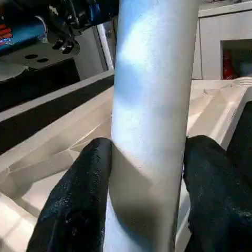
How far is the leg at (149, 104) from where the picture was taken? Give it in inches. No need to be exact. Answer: Looks like 4in.
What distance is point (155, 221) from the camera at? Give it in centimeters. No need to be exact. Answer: 10cm.
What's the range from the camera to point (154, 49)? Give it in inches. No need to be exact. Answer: That's 4in.
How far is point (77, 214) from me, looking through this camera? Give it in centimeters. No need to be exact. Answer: Looks like 6cm.
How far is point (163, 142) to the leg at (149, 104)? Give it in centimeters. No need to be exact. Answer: Approximately 2cm.
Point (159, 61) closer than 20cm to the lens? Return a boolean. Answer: true
